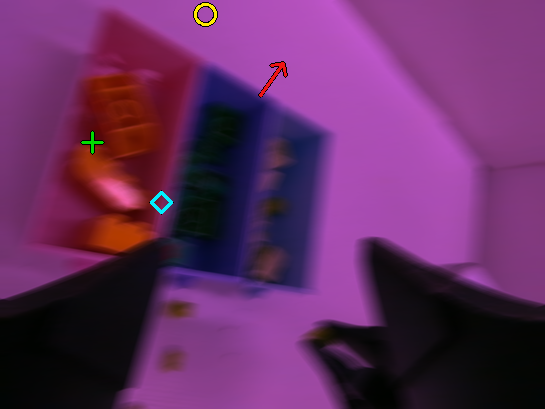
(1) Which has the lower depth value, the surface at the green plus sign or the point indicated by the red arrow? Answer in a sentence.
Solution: The surface at the green plus sign is closest.
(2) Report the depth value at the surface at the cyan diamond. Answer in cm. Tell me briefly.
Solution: Roughly 24.1 cm.
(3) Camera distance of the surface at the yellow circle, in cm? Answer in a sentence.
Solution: It's about 35.1 cm away.
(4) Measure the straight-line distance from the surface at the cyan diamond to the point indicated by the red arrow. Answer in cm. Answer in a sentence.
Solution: I'd say 26.6 cm.
